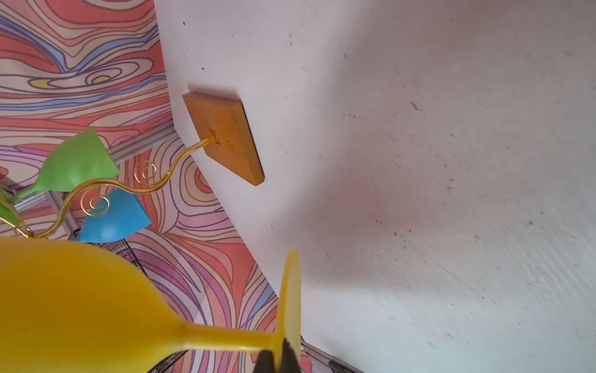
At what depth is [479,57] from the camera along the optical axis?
151mm

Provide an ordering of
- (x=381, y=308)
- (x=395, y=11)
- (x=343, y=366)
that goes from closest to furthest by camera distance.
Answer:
(x=395, y=11) < (x=381, y=308) < (x=343, y=366)

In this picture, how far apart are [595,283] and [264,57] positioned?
0.943 feet

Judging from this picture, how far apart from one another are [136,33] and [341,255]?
0.558 m

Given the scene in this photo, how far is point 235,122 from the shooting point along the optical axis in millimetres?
382

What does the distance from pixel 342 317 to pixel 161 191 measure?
640 mm

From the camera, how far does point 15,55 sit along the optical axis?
1.451 ft

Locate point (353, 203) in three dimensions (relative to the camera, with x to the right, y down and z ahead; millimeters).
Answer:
(54, 17, 289)

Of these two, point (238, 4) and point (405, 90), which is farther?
point (238, 4)

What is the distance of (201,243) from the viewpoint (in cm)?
81.9

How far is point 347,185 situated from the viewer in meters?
0.283

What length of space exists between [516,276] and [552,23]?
0.134 metres

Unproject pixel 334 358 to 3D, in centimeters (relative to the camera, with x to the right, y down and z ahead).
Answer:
(7.7, 35.4, 60.6)

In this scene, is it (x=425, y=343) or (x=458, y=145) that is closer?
(x=458, y=145)

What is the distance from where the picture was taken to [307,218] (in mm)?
391

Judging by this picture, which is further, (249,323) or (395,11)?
(249,323)

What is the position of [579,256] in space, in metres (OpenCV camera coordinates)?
(0.143, 0.034, 0.156)

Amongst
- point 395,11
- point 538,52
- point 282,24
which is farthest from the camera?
point 282,24

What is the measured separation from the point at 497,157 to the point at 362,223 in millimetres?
144

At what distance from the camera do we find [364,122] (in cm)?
22.8

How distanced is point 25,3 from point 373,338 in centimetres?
68.6

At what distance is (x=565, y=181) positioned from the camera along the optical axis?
14.6cm

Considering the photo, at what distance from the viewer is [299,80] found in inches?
10.51
